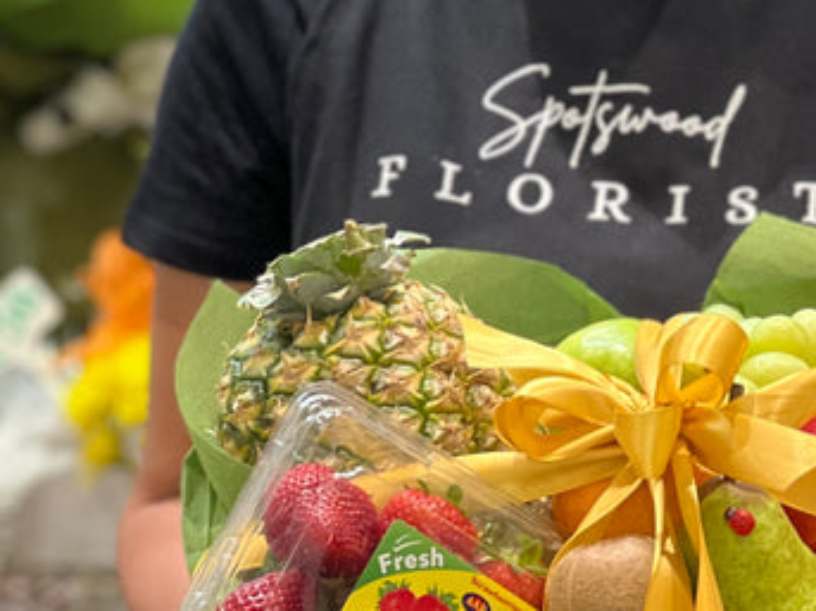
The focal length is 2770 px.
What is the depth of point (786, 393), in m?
1.266
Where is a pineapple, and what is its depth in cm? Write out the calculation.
Position in the image: (355, 345)
Edges: (250, 329), (503, 376)
Size in pixels = √((503 − 250)² + (376 − 329)²) = 257 px
True size ≈ 12.2 cm
Depth = focal length × true size / size in pixels = 2770 × 12.2 / 257 = 131.5 cm
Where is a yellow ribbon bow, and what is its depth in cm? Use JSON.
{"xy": [681, 600], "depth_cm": 120.9}
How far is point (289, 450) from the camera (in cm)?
125.4
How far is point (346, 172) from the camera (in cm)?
148.2
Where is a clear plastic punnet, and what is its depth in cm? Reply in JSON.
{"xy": [372, 574], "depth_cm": 118.9}
